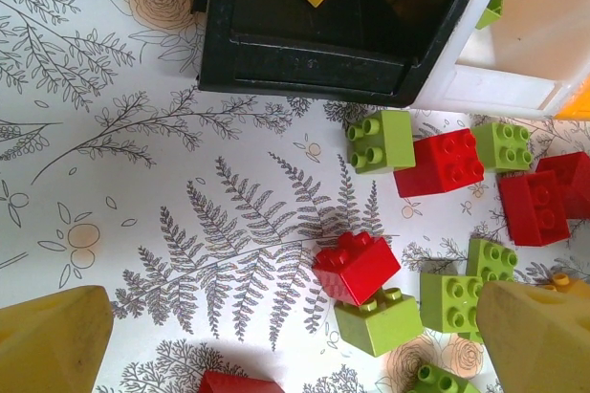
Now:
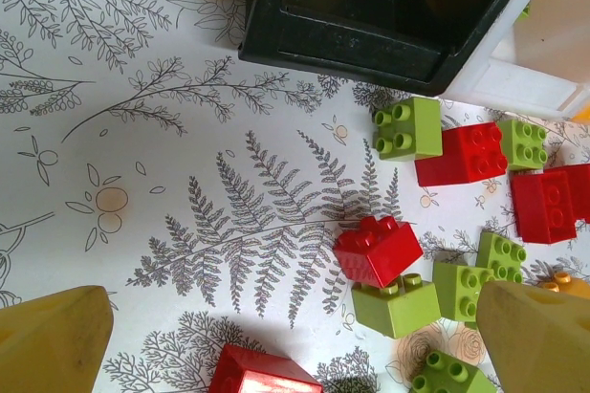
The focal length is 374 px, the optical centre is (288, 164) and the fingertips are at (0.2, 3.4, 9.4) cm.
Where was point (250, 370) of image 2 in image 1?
out of view
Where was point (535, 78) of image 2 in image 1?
[507, 80]
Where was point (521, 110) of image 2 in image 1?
[501, 112]
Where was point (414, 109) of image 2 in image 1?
[382, 122]
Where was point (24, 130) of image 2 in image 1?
out of view
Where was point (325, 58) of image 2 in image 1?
[284, 81]
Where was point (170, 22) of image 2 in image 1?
[134, 58]
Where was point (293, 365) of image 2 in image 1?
[274, 389]
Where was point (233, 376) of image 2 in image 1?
out of view
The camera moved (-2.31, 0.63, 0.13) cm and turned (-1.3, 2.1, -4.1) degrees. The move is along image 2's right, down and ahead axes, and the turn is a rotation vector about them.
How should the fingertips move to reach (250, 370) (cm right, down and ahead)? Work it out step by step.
Match in image 1: out of view, so can't triangulate
Depth by eye ≈ 14.9 cm
Right of the camera = (x - centre x) × depth / focal length = (250 - 288) × 14.9 / 374 = -1.5 cm
Down from the camera = (y - centre y) × depth / focal length = (370 - 164) × 14.9 / 374 = 8.2 cm
Offset = (right, down, depth) - fingertips = (-1.5, 8.2, 14.9) - (0.2, 3.4, 9.4) = (-1.7, 4.8, 5.5) cm
If I closed now, would that point be between the fingertips? no
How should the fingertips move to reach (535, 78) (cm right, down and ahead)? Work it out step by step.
Match in image 1: (507, 80)
Lens distortion: small
Corrected for the turn = (507, 80) rotated by (1.3, -2.1, 4.1) degrees = (496, 88)
Parallax in x = 496 - 535 = -39 px
Pixels from centre = 496 - 288 = 208 px
Depth = (focal length × move right - pixels from centre × move ahead) / parallax = (374 × (-2.31) - 208 × 0.13) / (-39) = (-863.94 - 27.04) / (-39) = -890.98 / (-39) = 22.8 cm
Right of the camera ≈ 15.3 cm
Down from the camera ≈ -5.3 cm
Offset = (right, down, depth) - fingertips = (15.3, -5.3, 22.8) - (0.2, 3.4, 9.4) = (15.1, -8.7, 13.4) cm
If I closed now, would that point be between the fingertips? no
